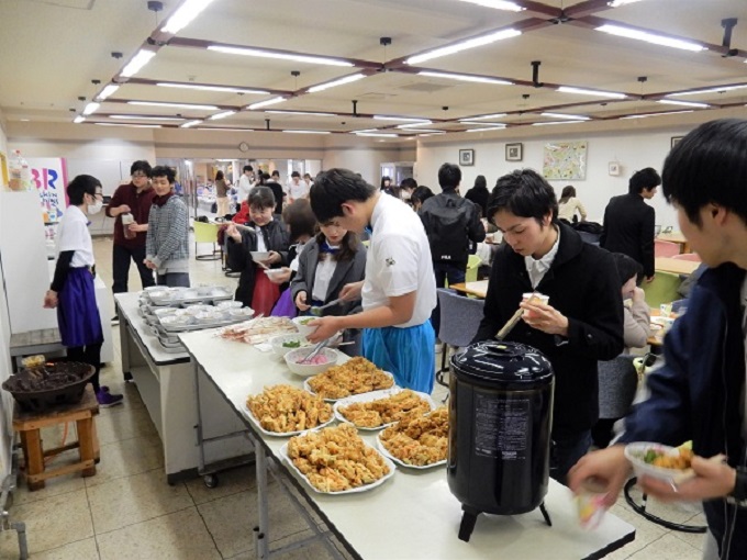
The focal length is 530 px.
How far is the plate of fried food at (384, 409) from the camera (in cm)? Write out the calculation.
Edge pixels: (337, 418), (429, 396)
Actual size ≈ 29.1 cm
Size in the image = √((429 − 337)² + (418 − 396)²) = 95 px
Depth = focal length × actual size / size in the image = 530 × 29.1 / 95 = 162.3 cm
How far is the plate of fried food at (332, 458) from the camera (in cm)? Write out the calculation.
Edge pixels: (287, 461), (391, 462)
Actual size ≈ 26.5 cm
Size in the image = √((391 − 287)² + (462 − 461)²) = 104 px
Depth = focal length × actual size / size in the image = 530 × 26.5 / 104 = 135.0 cm
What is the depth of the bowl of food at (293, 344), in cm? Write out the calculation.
Edge pixels: (271, 350), (305, 338)
Actual size ≈ 15.5 cm
Size in the image = √((305 − 271)² + (350 − 338)²) = 36 px
Depth = focal length × actual size / size in the image = 530 × 15.5 / 36 = 228.2 cm
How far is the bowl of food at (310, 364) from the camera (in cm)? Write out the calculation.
Edge pixels: (284, 360), (338, 358)
Actual size ≈ 21.0 cm
Size in the image = √((338 − 284)² + (360 − 358)²) = 54 px
Depth = focal length × actual size / size in the image = 530 × 21.0 / 54 = 206.1 cm
